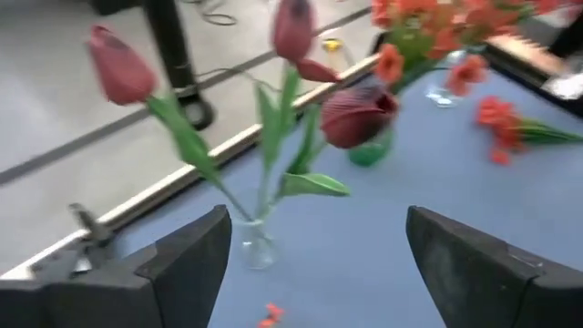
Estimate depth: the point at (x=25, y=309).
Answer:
It's roughly 3.5 centimeters from the lens.
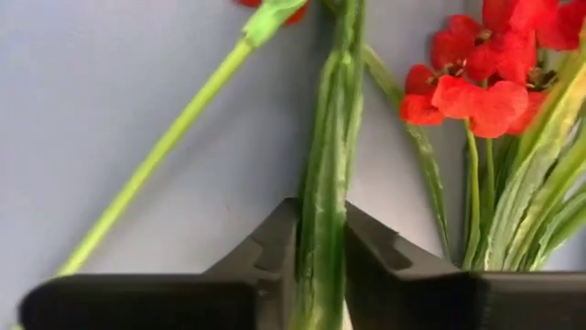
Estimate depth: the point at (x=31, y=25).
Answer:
It's roughly 8.9 centimeters from the lens.
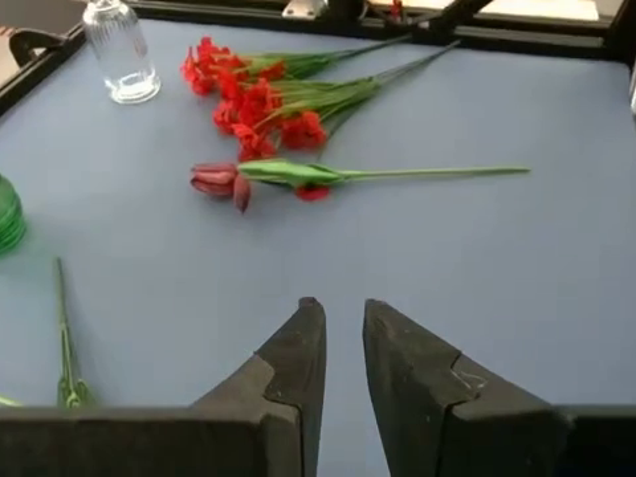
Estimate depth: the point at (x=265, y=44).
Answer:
It's roughly 59.9 centimeters from the lens.
